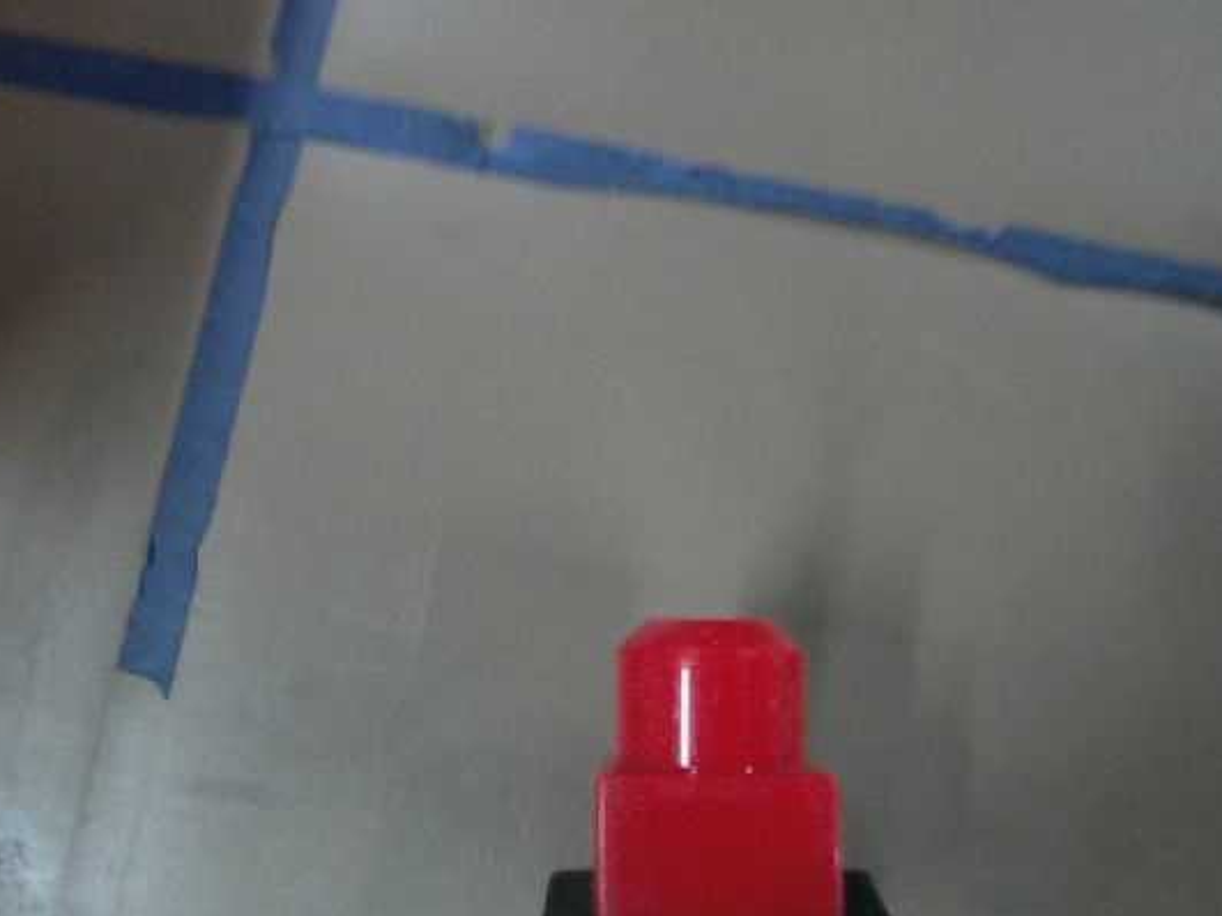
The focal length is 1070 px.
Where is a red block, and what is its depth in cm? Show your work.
Position in the image: (714, 815)
Endpoints: (597, 853), (838, 853)
Size in the image = 838 − 597 = 241 px
Real size ≈ 3.1 cm
Distance from the camera = focal length × real size / size in the image = 1070 × 3.1 / 241 = 13.8 cm
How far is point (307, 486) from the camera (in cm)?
19.1
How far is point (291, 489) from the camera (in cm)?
19.1
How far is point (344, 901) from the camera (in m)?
0.185
